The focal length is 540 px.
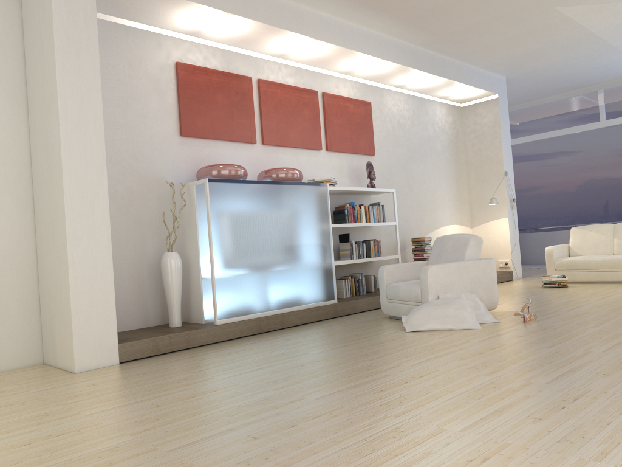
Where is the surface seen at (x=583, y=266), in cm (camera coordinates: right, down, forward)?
(400, 48, 790)

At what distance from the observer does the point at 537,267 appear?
11580mm

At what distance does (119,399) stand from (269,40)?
4403 mm

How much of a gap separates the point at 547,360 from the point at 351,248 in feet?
12.0

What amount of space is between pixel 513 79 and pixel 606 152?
719cm

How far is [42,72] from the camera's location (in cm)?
442

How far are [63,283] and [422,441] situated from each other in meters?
3.18

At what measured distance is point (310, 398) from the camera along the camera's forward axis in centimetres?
299

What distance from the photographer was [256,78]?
6.52 metres

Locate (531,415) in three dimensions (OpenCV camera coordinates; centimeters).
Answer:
(100, 83, 245)

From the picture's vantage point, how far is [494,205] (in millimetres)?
9478

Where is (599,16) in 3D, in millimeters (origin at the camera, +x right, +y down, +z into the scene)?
(3802, -2859, 7091)

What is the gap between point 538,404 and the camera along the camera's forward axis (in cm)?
261

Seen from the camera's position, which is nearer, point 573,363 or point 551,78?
point 573,363

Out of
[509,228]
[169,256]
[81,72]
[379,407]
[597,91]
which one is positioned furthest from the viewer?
[597,91]

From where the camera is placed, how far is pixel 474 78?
880 centimetres

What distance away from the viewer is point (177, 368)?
13.3 feet

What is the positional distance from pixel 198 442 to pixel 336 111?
18.7ft

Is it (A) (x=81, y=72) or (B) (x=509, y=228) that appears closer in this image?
(A) (x=81, y=72)

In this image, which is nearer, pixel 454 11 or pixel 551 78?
pixel 454 11

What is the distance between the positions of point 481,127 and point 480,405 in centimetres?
779

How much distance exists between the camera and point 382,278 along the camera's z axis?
19.3 feet

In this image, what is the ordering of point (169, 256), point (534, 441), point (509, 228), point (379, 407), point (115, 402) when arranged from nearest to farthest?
point (534, 441) → point (379, 407) → point (115, 402) → point (169, 256) → point (509, 228)
